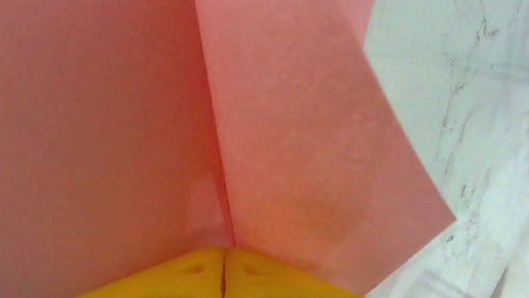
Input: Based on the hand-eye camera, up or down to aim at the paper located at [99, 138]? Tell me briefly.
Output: Up from the camera's view.
